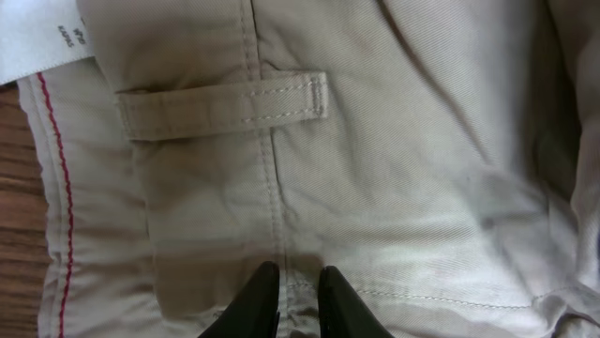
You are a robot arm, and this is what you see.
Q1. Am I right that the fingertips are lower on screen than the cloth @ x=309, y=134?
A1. Yes.

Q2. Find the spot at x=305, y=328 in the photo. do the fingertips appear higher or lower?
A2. The fingertips are higher in the photo.

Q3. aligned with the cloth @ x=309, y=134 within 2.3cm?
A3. No.

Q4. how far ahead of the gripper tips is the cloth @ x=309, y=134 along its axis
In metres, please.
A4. Around 0.013m to go.

